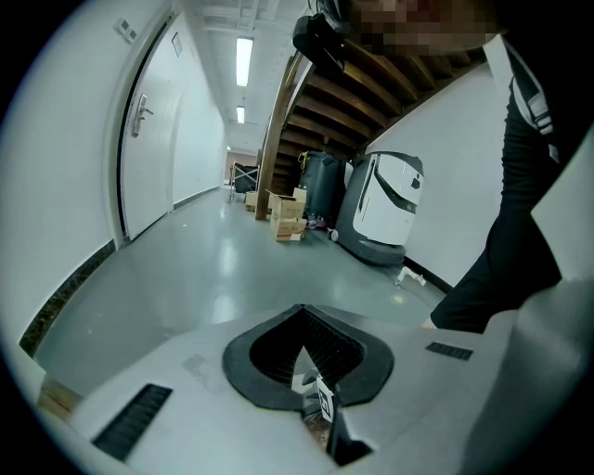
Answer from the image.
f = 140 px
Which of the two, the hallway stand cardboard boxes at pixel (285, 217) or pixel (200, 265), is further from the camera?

hallway stand cardboard boxes at pixel (285, 217)

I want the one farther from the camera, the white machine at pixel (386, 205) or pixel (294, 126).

pixel (294, 126)

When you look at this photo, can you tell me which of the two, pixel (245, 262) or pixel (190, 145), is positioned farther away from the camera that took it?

pixel (190, 145)

